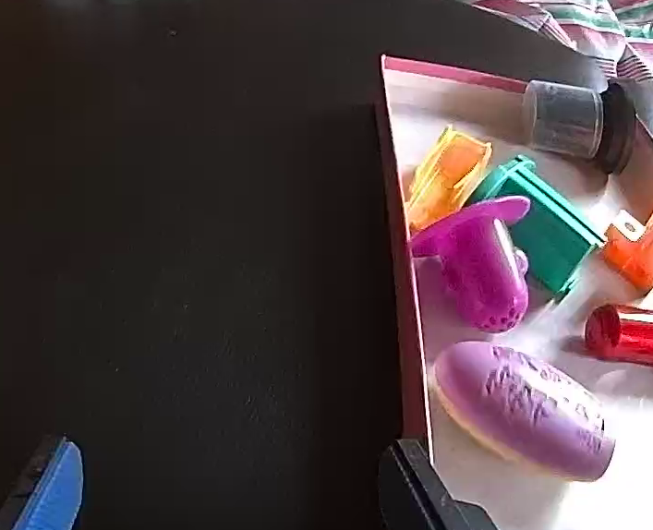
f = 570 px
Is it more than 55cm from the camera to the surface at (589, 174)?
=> no
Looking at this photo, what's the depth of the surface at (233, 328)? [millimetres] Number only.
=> 227
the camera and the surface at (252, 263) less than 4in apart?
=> no
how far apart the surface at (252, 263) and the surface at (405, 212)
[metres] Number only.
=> 0.071
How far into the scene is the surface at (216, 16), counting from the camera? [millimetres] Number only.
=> 425
